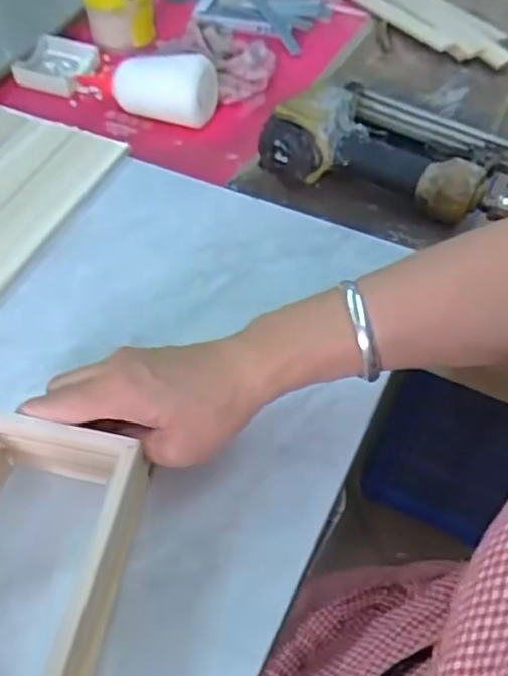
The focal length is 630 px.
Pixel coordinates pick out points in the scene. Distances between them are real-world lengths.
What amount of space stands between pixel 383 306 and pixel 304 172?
0.263 metres

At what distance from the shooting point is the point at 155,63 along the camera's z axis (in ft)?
2.122

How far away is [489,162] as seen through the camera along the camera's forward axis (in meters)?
0.597

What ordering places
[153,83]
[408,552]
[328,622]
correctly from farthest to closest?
[408,552] > [153,83] > [328,622]

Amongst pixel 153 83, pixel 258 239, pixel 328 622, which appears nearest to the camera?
pixel 328 622

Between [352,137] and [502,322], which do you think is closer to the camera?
[502,322]

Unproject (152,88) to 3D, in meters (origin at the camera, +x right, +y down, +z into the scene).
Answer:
(-0.101, -0.246, 0.648)

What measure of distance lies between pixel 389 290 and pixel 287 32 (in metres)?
0.528

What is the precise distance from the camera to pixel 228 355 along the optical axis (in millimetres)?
370

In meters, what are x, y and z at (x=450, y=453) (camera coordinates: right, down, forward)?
(0.289, 0.171, 0.930)

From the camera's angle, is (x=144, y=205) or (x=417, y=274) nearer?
(x=417, y=274)

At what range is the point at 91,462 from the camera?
1.261ft

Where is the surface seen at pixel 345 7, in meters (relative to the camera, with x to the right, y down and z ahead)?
(0.116, -0.418, 0.848)

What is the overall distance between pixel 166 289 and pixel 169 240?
5.4cm

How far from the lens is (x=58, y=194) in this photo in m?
0.574

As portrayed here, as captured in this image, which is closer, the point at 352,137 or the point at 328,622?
the point at 328,622

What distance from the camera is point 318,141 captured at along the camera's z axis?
0.575 metres

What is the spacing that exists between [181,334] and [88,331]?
2.86 inches

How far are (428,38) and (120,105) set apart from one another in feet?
1.207

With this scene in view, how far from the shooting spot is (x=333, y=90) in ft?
2.034

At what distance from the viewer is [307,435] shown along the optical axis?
1.414 feet

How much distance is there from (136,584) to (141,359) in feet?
0.437

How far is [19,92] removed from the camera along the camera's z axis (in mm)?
737
